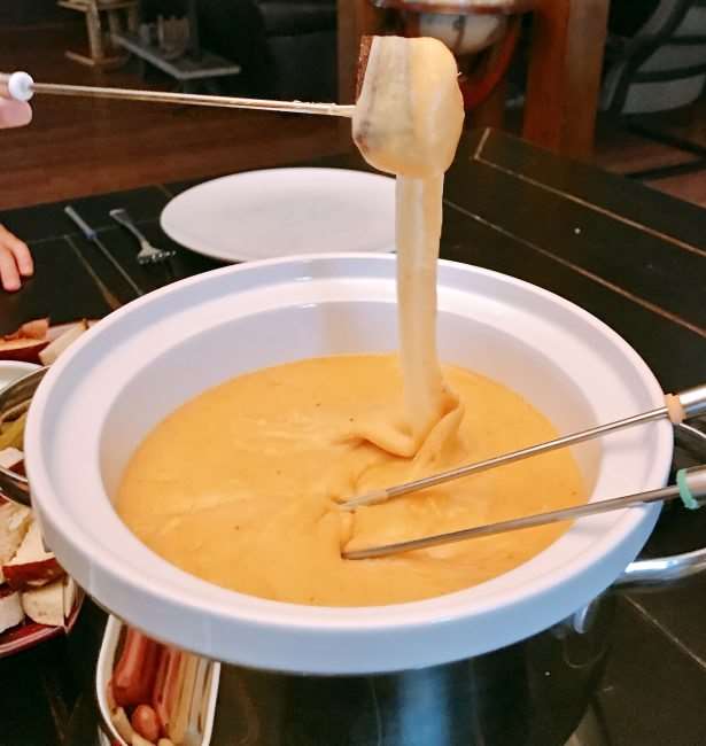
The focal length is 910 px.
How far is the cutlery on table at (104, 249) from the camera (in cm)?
114.9
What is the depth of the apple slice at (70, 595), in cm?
50.6
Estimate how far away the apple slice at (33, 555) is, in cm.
61.4
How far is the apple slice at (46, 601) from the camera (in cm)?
61.4
